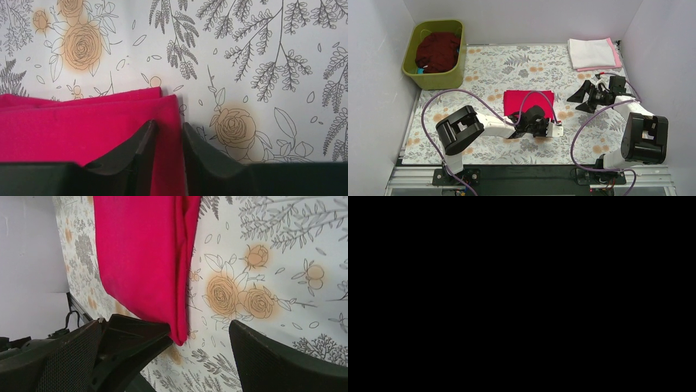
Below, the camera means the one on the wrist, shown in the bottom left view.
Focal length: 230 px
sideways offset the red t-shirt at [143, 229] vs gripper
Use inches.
Left 1.1 inches.

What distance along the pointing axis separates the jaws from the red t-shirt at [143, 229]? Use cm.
15.4 centimeters.

